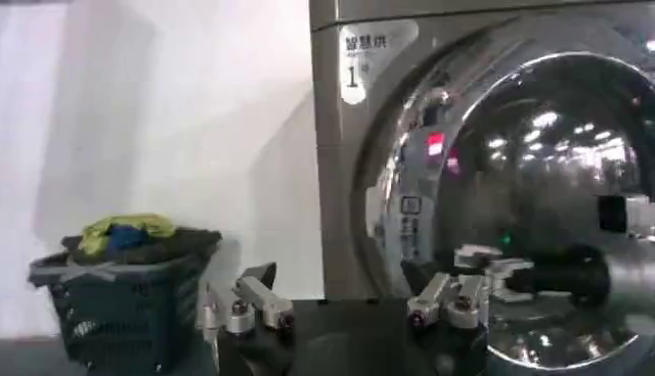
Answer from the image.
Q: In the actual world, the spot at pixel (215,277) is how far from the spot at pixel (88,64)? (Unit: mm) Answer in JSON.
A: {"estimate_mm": 875}
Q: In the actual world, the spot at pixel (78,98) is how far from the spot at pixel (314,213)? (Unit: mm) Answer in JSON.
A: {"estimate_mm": 925}
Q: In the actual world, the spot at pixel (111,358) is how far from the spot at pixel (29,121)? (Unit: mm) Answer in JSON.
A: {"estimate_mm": 866}
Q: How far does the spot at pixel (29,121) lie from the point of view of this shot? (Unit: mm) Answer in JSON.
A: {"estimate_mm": 1177}
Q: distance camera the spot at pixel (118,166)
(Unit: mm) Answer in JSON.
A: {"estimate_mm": 1207}
